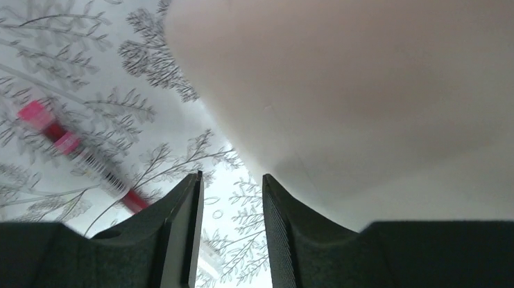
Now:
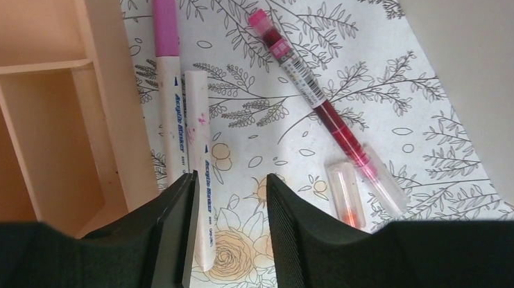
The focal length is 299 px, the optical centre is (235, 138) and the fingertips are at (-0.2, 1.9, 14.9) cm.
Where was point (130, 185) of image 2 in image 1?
out of view
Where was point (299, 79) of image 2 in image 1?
[94, 175]
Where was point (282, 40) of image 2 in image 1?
[69, 134]
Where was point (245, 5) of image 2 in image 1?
[12, 94]
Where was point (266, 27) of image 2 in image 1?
[45, 120]
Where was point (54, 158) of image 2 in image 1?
out of view
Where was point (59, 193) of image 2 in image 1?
out of view
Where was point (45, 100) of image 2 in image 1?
out of view
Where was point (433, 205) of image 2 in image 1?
[245, 256]
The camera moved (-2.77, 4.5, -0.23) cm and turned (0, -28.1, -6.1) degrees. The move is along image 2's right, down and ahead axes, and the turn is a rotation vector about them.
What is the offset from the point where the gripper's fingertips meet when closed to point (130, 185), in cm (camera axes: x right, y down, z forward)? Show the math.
Match in image 1: out of view, so can't triangulate
Depth by eye ≈ 13.5 cm
Right of the camera = (x − centre x) × depth ÷ focal length = (130 − 235) × 13.5 ÷ 299 = -4.7 cm
Down from the camera = (y − centre y) × depth ÷ focal length = (185 − 138) × 13.5 ÷ 299 = 2.1 cm
From the fingertips = (right, down, depth) − fingertips = (-4.7, 2.1, 13.5) − (-0.2, 1.9, 14.9) = (-4.5, 0.2, -1.4) cm
Between the fingers? maybe
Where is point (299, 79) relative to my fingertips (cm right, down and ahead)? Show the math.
Match in image 1: (94, 175)
Lens distortion: small
Corrected for the turn = (94, 175) rotated by (0, 28.1, 6.1) degrees = (247, 165)
Shift in y = 165 − 79 = 86 px
Pixels from centre = 165 − 138 = 27 px
Depth = (focal length × move down − pixels from centre × move ahead) ÷ shift = (299 × 4.5 − 27 × (-0.23)) ÷ 86 = (1345.5 − (-6.21)) ÷ 86 = 1351.71 ÷ 86 = 15.7 cm
Right of the camera = (x − centre x) × depth ÷ focal length = (299 − 235) × 15.7 ÷ 299 = 3.4 cm
Down from the camera = (y − centre y) × depth ÷ focal length = (79 − 138) × 15.7 ÷ 299 = -3.1 cm
From the fingertips = (right, down, depth) − fingertips = (3.4, -3.1, 15.7) − (-0.2, 1.9, 14.9) = (3.6, -5.0, 0.8) cm
Between the fingers? no
